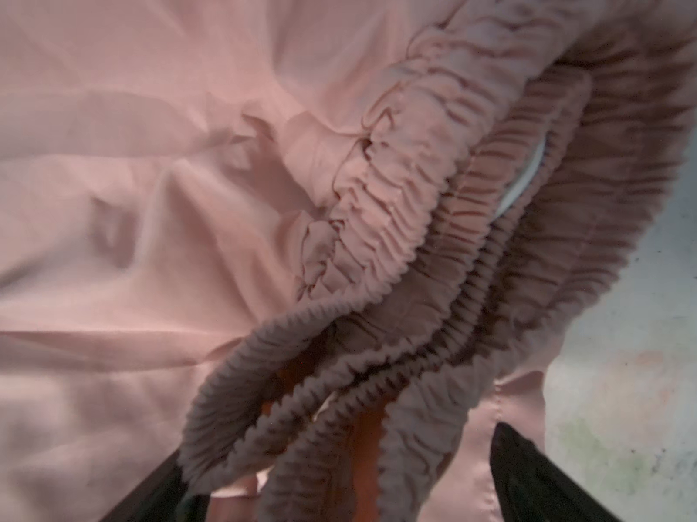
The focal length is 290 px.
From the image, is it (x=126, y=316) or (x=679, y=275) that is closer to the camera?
(x=126, y=316)

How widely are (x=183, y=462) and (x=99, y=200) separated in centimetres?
9.7

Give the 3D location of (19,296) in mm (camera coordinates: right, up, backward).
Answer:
(-121, -12, -107)

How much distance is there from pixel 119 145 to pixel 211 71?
44 mm

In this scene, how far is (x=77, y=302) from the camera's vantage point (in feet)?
0.36

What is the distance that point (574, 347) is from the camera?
136 millimetres

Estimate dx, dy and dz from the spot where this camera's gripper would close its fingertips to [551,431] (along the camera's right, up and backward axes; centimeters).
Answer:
(9.8, -2.3, -4.6)

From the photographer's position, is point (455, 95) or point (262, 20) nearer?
point (455, 95)

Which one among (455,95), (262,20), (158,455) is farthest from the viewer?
(158,455)

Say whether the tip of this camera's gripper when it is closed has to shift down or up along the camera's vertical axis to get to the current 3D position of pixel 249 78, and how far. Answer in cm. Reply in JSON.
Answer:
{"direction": "up", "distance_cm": 11.5}

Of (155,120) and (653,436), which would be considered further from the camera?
(653,436)

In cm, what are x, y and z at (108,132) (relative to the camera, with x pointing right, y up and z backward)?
(-9.0, 4.5, -11.1)

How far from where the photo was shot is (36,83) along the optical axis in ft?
0.36

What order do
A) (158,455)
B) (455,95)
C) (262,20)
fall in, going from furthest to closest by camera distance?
(158,455) > (262,20) > (455,95)

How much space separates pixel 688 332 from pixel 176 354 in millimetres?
233

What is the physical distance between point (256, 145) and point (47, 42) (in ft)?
0.25

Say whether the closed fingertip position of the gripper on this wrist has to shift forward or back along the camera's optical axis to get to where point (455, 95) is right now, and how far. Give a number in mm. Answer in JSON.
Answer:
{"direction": "back", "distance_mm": 25}

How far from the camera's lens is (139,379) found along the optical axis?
124mm

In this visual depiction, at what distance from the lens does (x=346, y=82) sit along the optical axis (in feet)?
0.31

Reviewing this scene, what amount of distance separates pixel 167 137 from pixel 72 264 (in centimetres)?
5.6

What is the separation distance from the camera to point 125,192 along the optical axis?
0.11 metres

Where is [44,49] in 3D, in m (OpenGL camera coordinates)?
(-0.107, 0.069, -0.106)

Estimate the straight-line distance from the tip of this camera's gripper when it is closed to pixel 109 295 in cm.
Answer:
9.8

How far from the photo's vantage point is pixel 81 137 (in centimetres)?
11.1

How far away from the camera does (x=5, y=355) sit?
0.12 metres

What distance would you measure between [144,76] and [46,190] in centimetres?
5.5

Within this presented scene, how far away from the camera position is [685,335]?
136 mm
